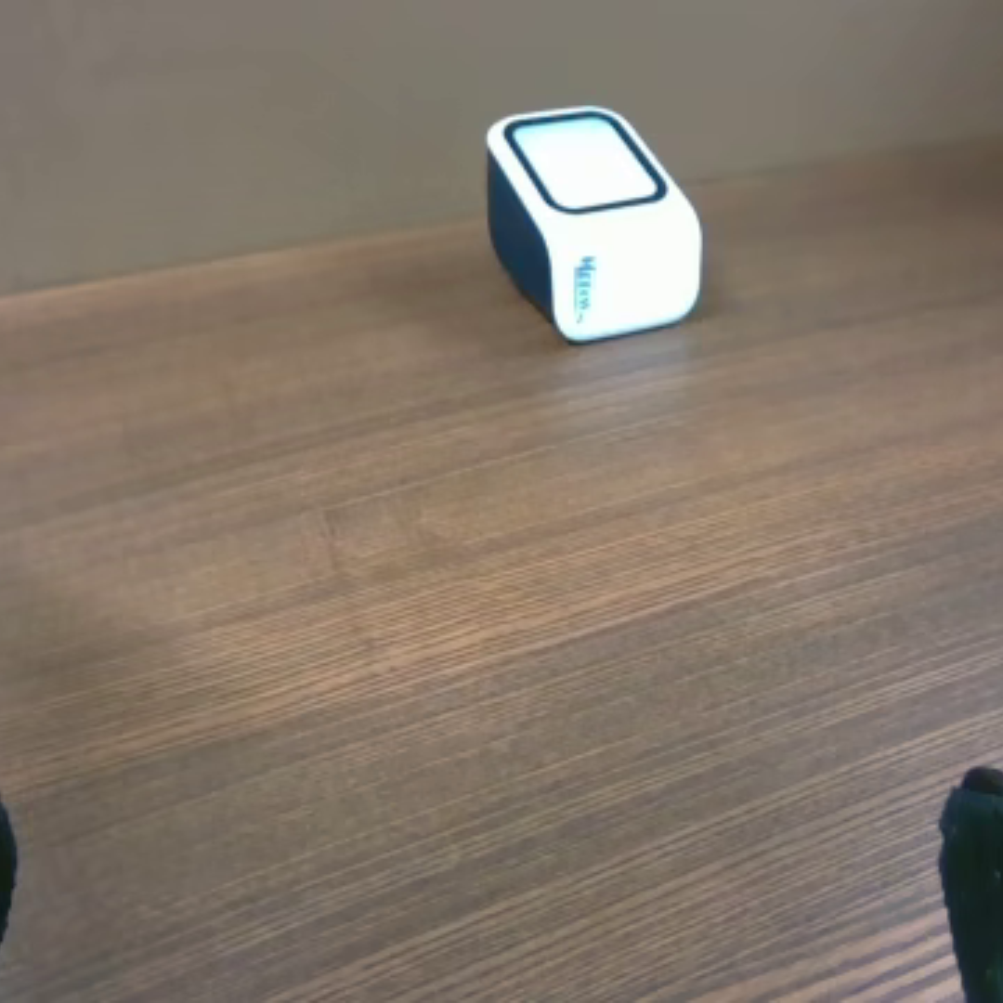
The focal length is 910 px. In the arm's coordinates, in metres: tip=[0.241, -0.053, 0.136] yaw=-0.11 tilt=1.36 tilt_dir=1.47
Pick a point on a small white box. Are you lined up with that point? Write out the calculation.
Small white box: at (586, 207)
Spot straight below the gripper: below the picture
Error right in the picture ≈ 0.050 m
Error up in the picture ≈ 0.407 m
Picture right, in the arm's axes = (cos(yaw), sin(yaw)) = (cos(-0.11), sin(-0.11)) = (0.994, -0.110)
Picture up, in the arm's axes = (-sin(yaw), cos(yaw)) = (0.110, 0.994)
Move = error right * picture right + error up * picture up = 0.050 * (0.994, -0.110) + 0.407 * (0.110, 0.994) = (0.094, 0.399) m
Target = tip + move = (0.241, -0.053) + (0.094, 0.399) = (0.335, 0.346) m
Distance to move = sqrt(0.094^2 + 0.399^2) = 0.410 m
Lined up (within 0.02 m)? 0.410 >= 0.02, so no
